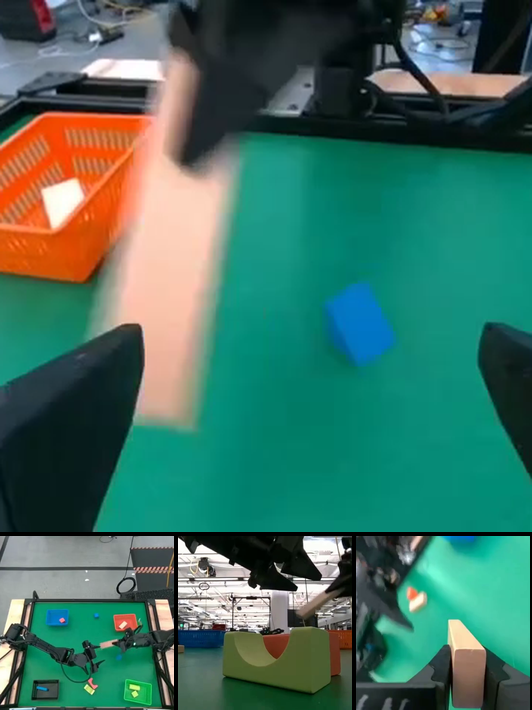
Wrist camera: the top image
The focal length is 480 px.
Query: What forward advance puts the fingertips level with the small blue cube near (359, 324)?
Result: Close to 14.0 centimetres.
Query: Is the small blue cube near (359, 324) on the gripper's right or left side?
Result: Right, as far as I can tell.
